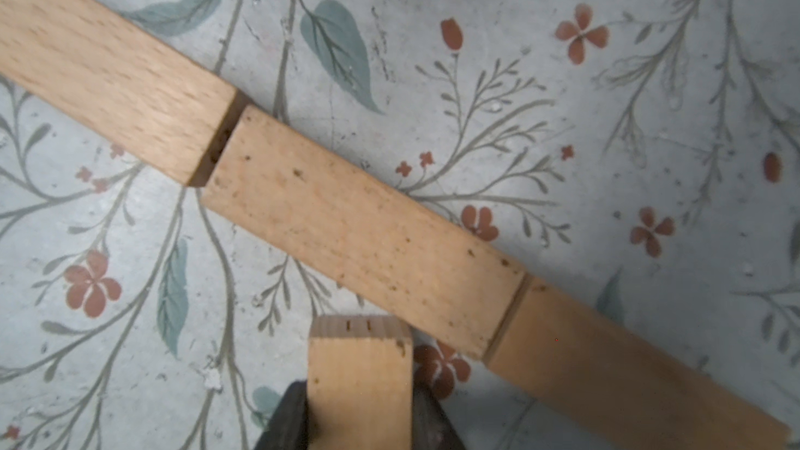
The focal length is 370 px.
Q1. Looking at the picture, what's the actual width of the plain tan block seen at 283,186, in cm?
A1. 2.4 cm

Q2. Give me the range from the camera to the plain tan block seen at 283,186. Use cm.
A2. 8.5 cm

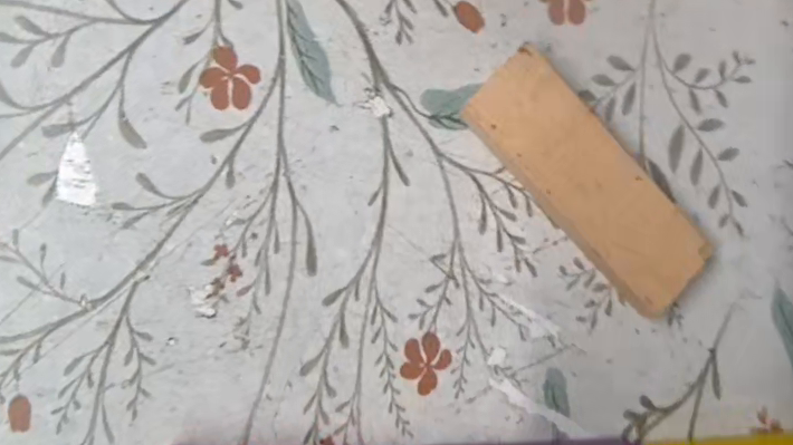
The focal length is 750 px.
Q3. Looking at the picture, what's the actual width of the angled tan block seen at 531,115, in cm?
A3. 2.7 cm

Q4. Give me the range from the camera to the angled tan block seen at 531,115. Use cm.
A4. 20.2 cm

